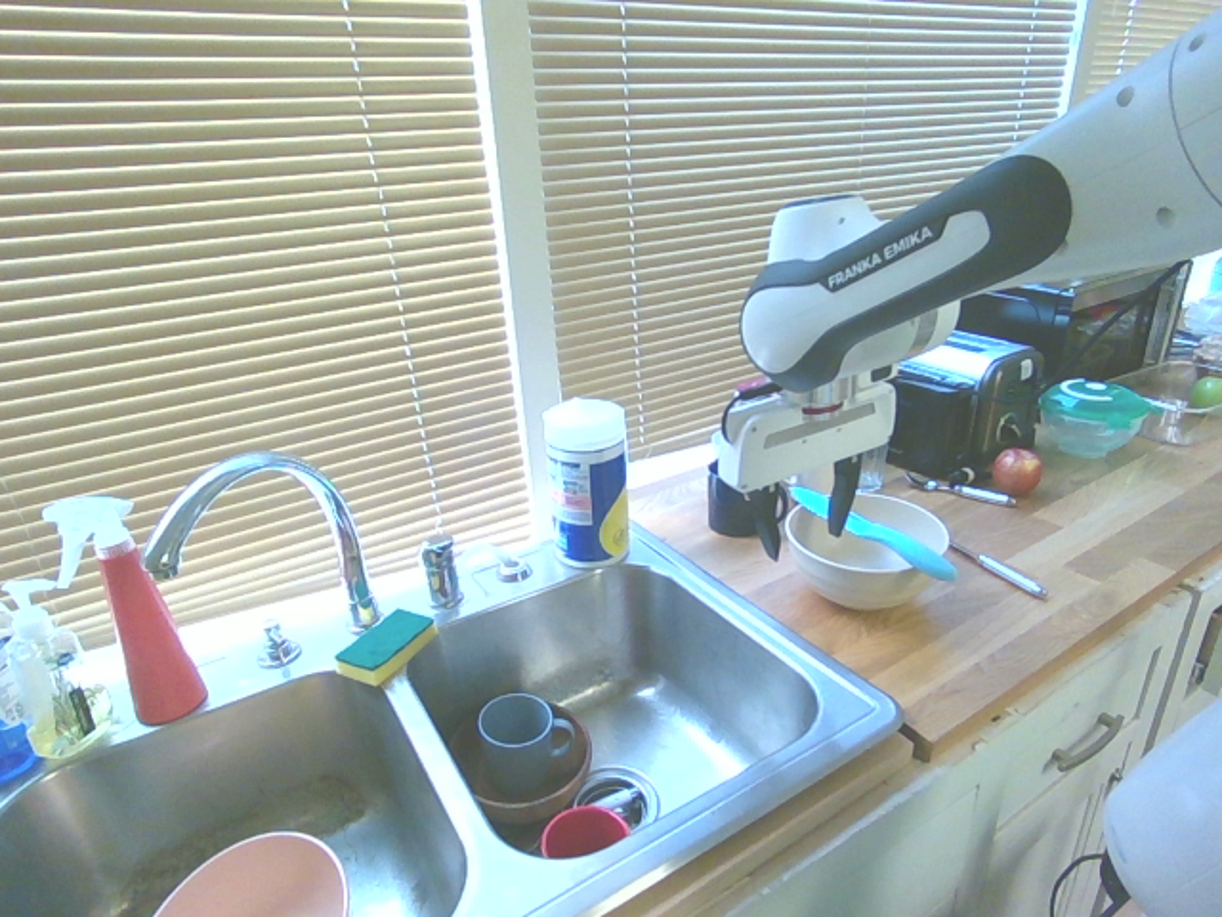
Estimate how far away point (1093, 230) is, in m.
0.396
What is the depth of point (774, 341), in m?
0.552
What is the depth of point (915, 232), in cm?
45.1
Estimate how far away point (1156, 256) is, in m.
0.407
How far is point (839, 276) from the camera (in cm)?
50.1
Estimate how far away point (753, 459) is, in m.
0.702
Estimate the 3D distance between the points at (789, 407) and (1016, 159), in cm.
32.0
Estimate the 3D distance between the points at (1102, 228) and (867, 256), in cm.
12.7
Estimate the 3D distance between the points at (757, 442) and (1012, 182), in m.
0.331
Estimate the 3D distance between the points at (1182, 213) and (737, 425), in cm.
36.7
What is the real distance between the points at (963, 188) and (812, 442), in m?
0.333
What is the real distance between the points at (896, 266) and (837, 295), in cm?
4.7
